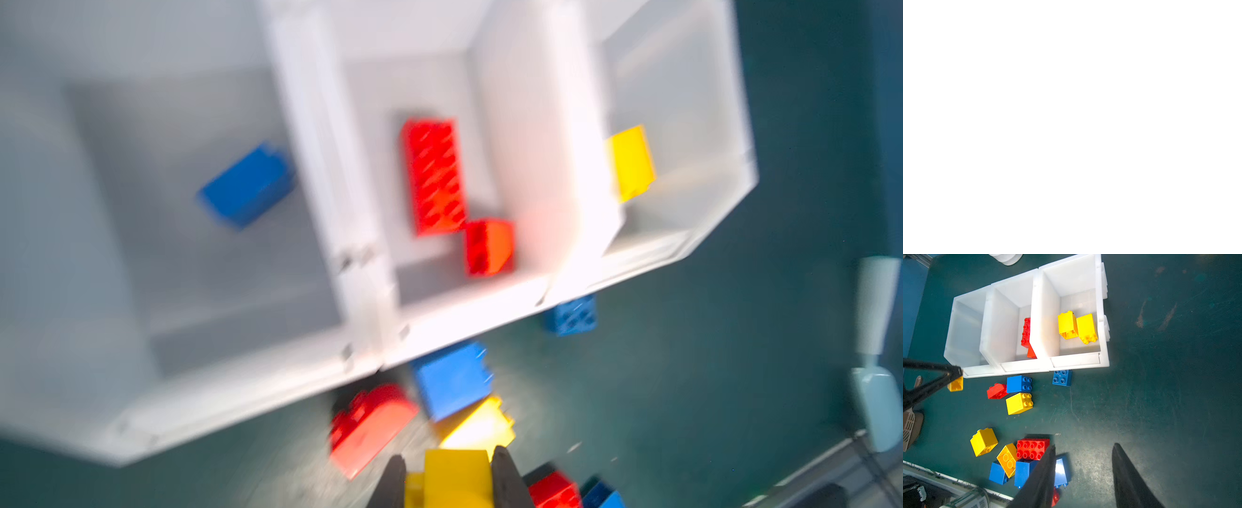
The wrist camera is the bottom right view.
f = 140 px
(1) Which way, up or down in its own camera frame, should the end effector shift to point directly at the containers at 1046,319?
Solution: Up.
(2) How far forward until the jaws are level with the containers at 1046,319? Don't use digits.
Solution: Twenty-three centimetres.
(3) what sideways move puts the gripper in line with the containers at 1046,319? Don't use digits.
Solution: Six centimetres to the left.
